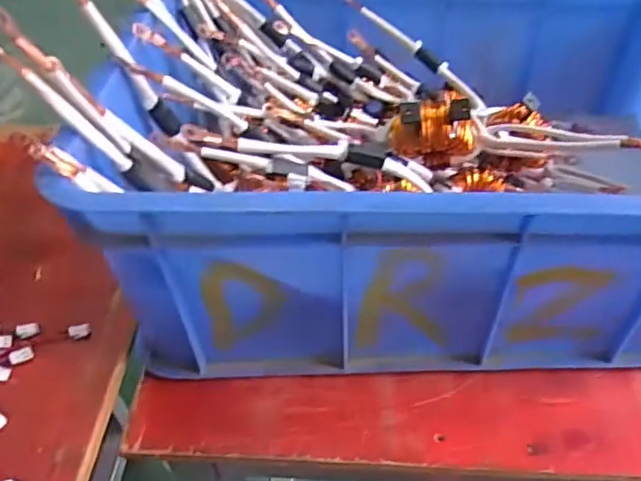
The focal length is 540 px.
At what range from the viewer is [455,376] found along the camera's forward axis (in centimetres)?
45.8

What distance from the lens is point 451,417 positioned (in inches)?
17.10

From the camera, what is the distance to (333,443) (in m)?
0.423

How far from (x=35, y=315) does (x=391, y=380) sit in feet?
1.020

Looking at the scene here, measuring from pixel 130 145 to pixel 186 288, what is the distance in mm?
112

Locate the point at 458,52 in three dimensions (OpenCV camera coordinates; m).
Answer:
(0.175, -0.233, 0.666)

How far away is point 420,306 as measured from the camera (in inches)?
16.49

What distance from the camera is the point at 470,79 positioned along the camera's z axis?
0.685 m

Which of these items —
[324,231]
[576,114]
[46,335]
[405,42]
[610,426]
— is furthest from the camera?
[576,114]

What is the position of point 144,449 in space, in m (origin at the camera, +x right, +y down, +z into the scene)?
(-0.132, 0.162, 0.434)

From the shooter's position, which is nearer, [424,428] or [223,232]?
[223,232]

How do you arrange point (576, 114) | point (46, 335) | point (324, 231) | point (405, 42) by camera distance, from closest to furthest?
1. point (324, 231)
2. point (46, 335)
3. point (405, 42)
4. point (576, 114)

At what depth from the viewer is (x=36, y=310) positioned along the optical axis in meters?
0.508

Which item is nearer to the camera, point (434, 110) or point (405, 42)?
point (434, 110)

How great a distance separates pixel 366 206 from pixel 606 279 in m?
0.198

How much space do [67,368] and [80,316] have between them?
1.92 inches

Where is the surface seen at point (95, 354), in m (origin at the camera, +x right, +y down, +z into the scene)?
(-0.182, 0.096, 0.478)

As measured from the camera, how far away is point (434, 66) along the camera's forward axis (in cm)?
61.4

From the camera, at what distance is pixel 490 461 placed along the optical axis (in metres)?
0.406

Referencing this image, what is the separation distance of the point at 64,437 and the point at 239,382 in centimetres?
13.0

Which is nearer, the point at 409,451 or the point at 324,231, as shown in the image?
the point at 324,231

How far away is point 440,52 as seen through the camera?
0.664 m

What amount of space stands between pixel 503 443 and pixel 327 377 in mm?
156
